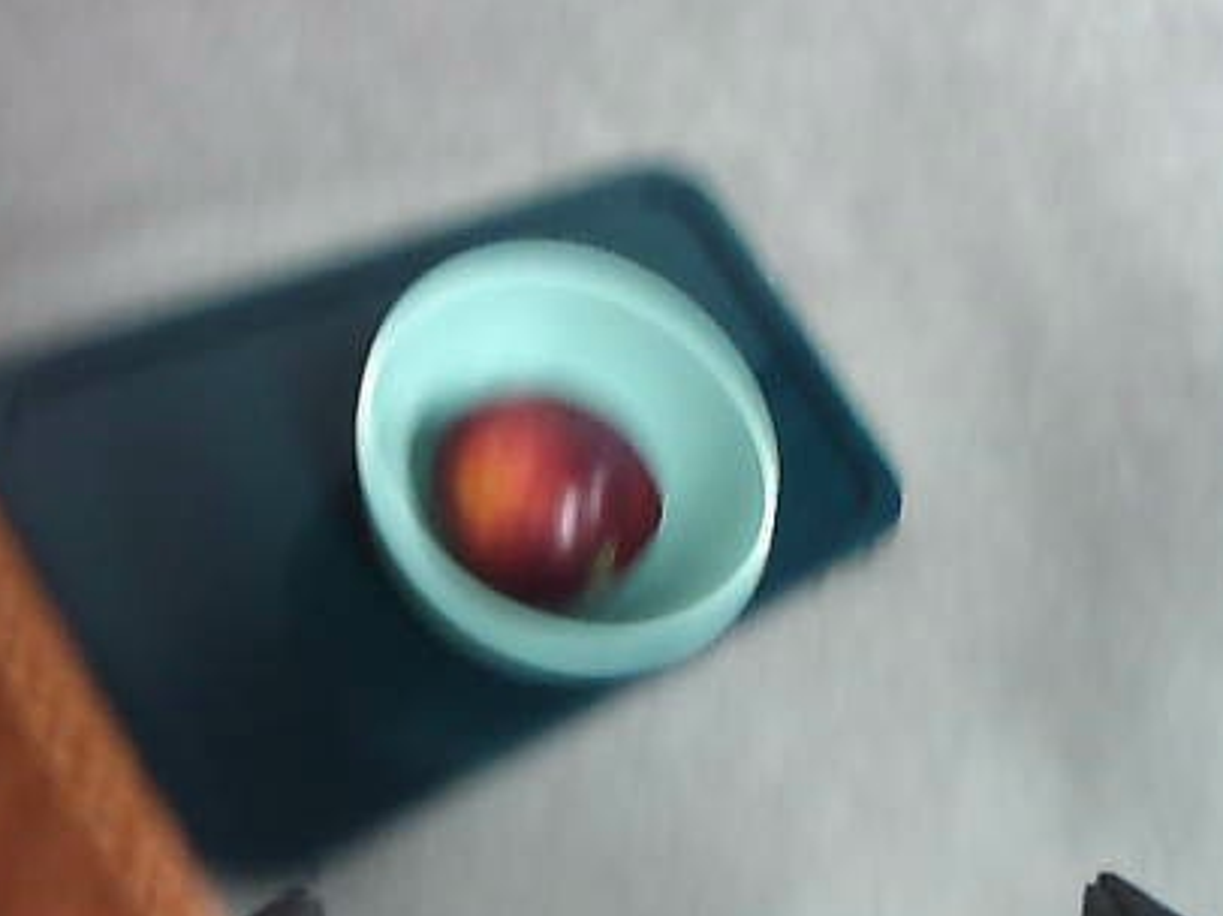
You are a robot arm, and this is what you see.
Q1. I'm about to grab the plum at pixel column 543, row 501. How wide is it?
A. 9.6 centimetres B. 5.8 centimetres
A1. B

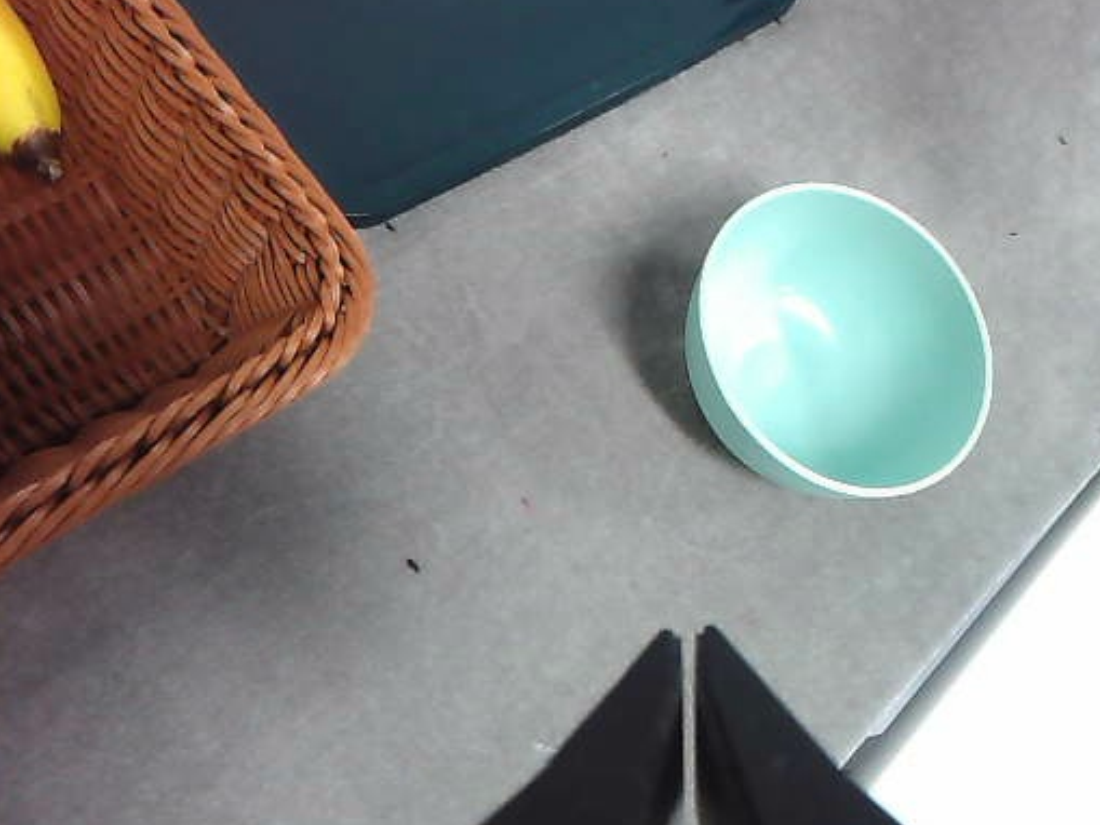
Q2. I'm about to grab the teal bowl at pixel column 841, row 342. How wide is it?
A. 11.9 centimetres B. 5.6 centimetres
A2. A

